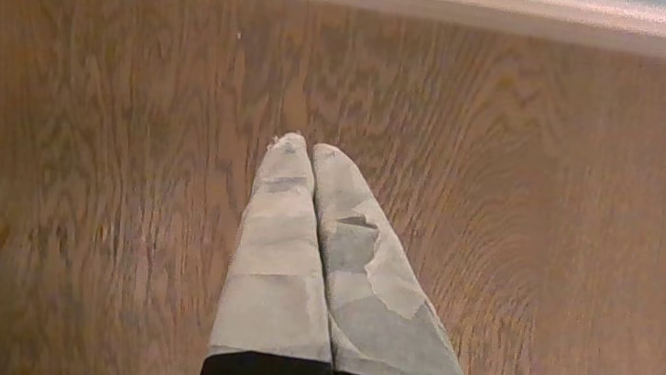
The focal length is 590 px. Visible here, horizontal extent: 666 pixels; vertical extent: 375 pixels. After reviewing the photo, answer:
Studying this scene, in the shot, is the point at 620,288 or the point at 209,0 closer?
the point at 209,0

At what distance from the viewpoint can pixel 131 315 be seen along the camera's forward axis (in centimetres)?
56.8

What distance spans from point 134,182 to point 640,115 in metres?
0.537

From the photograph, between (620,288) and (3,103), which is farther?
(620,288)

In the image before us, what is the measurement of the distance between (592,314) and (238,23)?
48.1cm

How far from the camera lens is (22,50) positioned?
21.59 inches

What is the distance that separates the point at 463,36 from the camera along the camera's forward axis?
24.76 inches

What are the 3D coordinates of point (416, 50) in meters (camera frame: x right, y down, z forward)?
(0.083, -0.140, 0.620)

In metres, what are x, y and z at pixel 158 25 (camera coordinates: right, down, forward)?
(-0.176, -0.164, 0.573)

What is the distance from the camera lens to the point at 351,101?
0.609m

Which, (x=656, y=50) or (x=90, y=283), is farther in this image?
(x=656, y=50)

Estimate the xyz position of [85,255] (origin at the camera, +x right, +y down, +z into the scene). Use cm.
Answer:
(-24.8, 6.8, 56.0)

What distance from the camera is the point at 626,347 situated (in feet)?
2.194

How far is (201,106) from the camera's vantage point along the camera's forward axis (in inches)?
22.89

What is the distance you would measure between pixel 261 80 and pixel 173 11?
0.113 metres

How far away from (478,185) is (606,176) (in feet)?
0.462

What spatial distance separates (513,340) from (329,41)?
0.367 meters

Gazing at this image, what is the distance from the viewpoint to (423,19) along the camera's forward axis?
0.621 meters

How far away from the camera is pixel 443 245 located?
0.629m

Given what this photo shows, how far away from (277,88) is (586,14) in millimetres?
300

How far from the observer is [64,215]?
0.556 m
